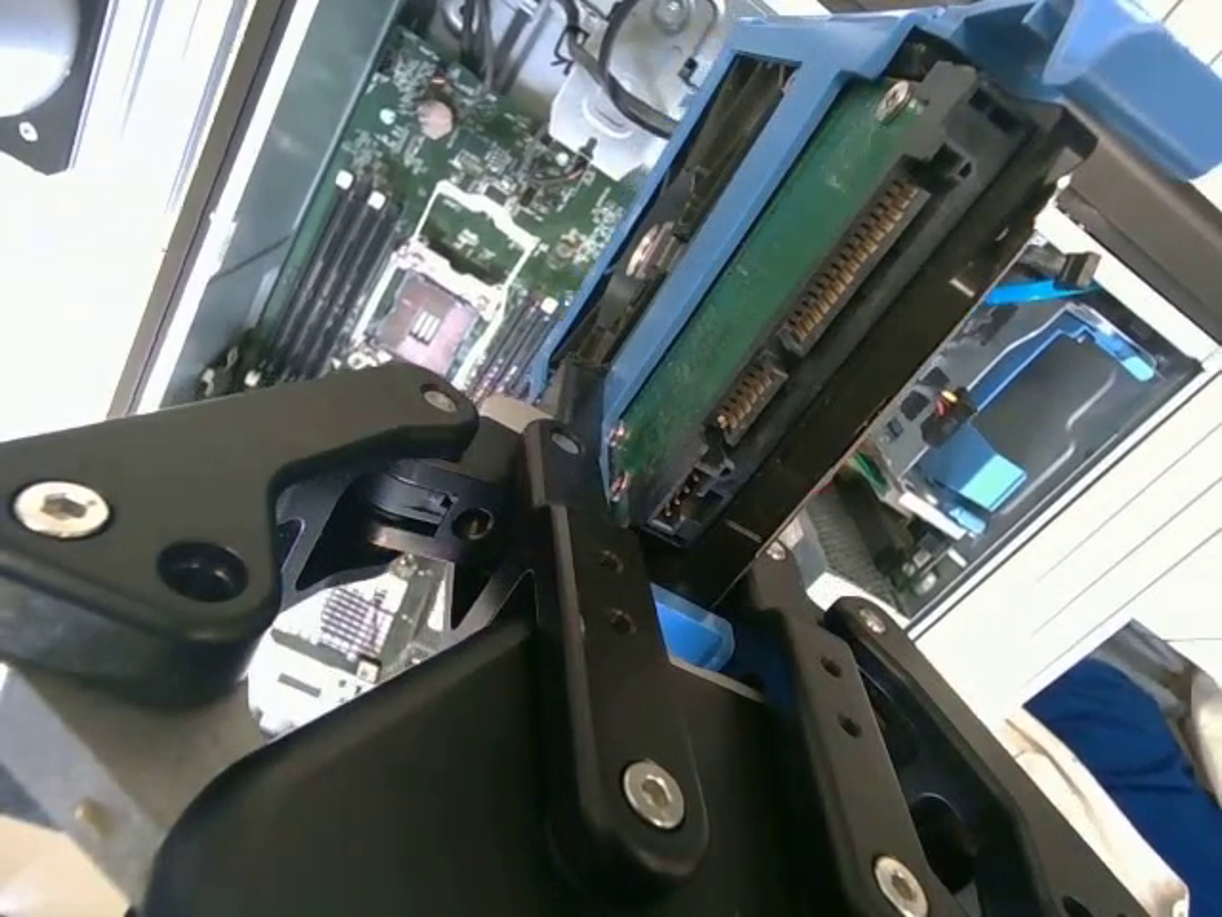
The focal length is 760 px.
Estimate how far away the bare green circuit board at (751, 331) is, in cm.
10.5
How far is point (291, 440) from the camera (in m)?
0.085
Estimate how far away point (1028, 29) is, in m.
0.087
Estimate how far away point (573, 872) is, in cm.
6.2
